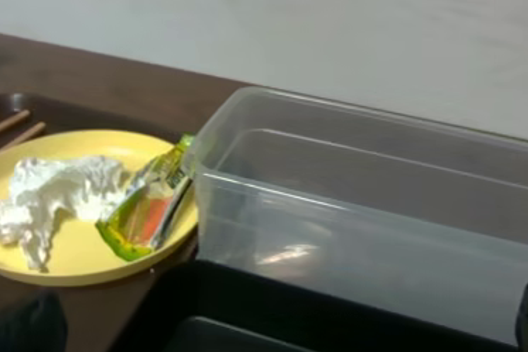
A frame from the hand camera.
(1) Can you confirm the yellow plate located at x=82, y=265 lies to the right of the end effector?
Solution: Nope
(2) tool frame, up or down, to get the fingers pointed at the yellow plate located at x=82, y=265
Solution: Down.
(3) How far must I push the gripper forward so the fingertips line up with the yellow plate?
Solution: Roughly 7.0 inches.
